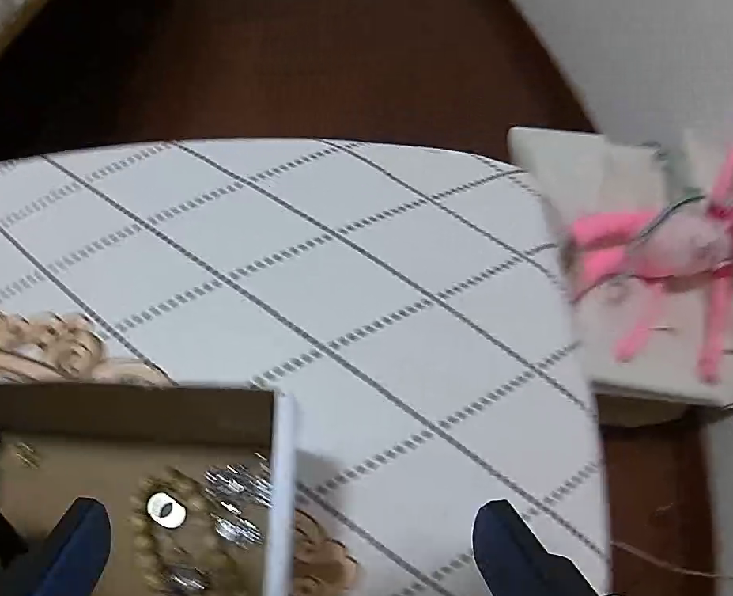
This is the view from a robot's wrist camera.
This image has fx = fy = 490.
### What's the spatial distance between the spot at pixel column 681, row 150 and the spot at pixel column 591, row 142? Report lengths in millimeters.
165 millimetres.

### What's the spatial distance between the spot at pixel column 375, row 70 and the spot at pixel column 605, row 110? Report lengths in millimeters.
534 millimetres.

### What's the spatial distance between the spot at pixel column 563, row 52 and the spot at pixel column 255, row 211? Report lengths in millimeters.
1137 millimetres.

